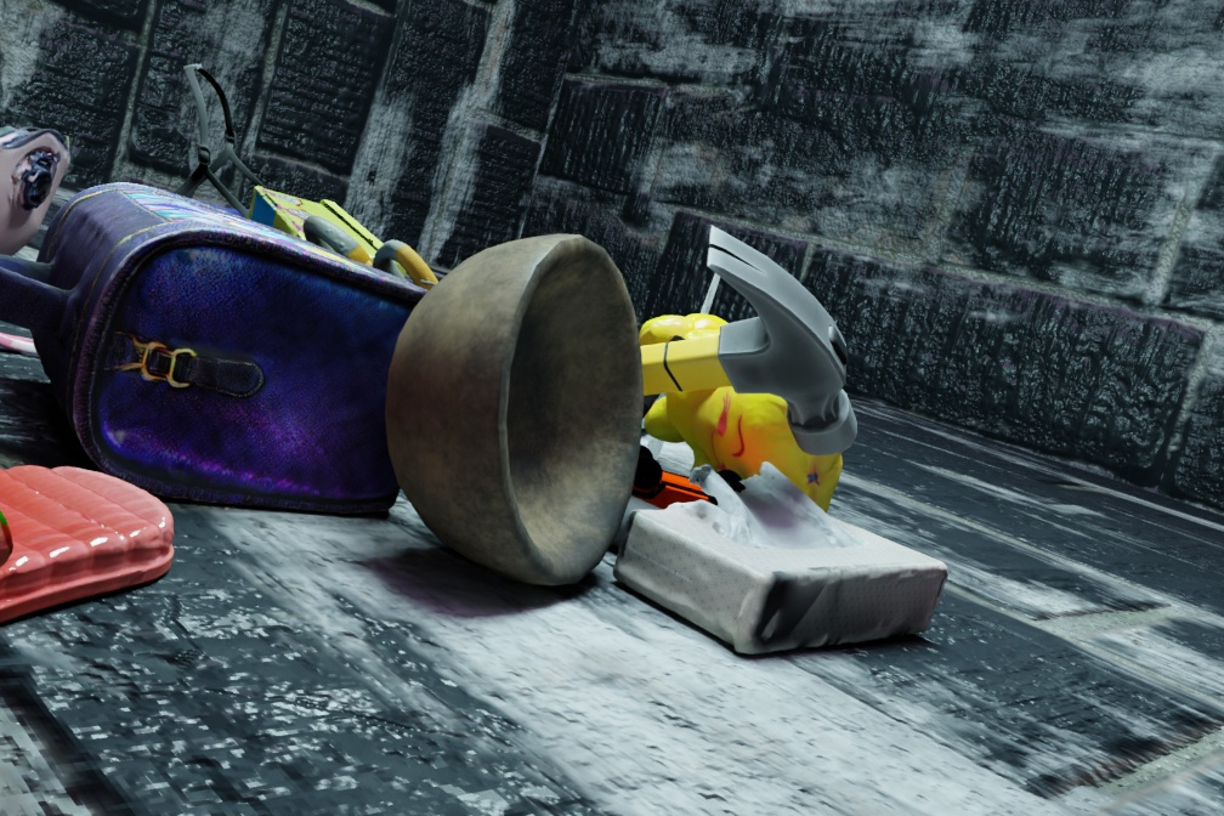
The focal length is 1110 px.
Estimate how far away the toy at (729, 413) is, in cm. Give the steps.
Edges: (658, 317), (827, 510)
Physical size ≈ 17.8 cm
Size in the image = √((827 - 658)² + (510 - 317)²) = 257 px
Distance from the camera = focal length · physical size / size in the image = 1110 · 17.8 / 257 = 76.9 cm
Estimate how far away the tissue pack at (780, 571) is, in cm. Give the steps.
Edges: (647, 507), (884, 639)
Physical size ≈ 14.3 cm
Size in the image = √((884 - 647)² + (639 - 507)²) = 271 px
Distance from the camera = focal length · physical size / size in the image = 1110 · 14.3 / 271 = 58.6 cm
